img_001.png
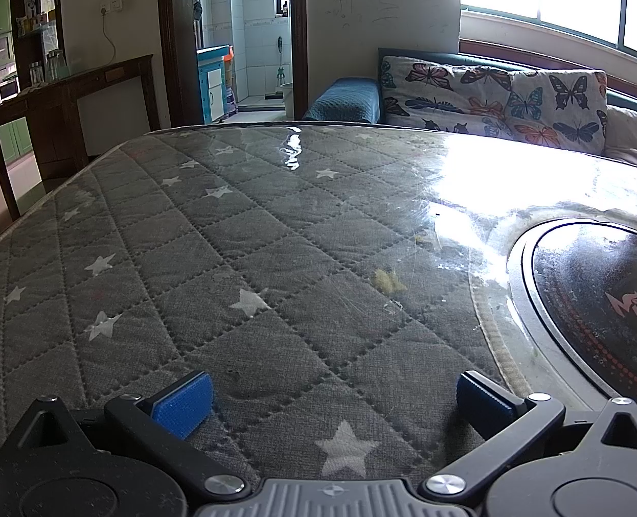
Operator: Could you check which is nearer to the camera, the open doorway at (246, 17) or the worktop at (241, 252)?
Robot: The worktop
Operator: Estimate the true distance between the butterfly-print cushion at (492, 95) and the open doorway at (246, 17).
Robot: 321.6 centimetres
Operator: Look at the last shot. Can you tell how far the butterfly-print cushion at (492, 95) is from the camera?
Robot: 147.5 centimetres
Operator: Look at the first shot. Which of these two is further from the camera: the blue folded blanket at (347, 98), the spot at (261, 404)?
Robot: The blue folded blanket at (347, 98)
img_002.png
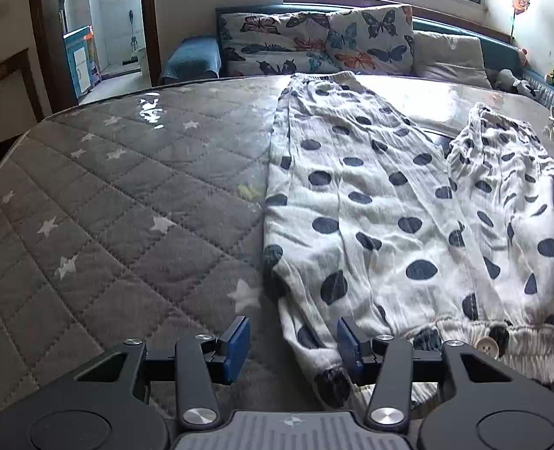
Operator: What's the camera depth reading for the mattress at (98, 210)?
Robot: 26.0 centimetres
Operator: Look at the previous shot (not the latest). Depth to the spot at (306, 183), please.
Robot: 32.5 centimetres
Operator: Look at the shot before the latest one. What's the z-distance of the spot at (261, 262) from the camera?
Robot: 22.9 centimetres
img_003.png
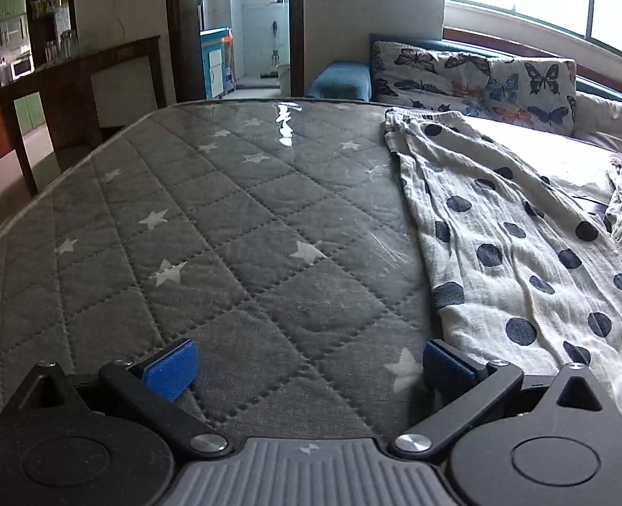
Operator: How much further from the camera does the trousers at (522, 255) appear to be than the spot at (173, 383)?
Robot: 9.3 centimetres
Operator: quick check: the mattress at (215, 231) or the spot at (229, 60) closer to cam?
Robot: The mattress at (215, 231)
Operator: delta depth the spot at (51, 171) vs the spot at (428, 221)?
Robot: 180.0 centimetres
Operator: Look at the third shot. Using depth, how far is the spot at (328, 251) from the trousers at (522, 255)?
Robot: 13.3 centimetres
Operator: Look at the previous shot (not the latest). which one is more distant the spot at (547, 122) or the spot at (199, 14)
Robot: The spot at (199, 14)
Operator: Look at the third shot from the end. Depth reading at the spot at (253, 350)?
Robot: 17.0 centimetres
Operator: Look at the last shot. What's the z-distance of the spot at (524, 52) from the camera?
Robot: 159.3 centimetres
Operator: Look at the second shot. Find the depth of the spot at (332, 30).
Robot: 154.7 centimetres
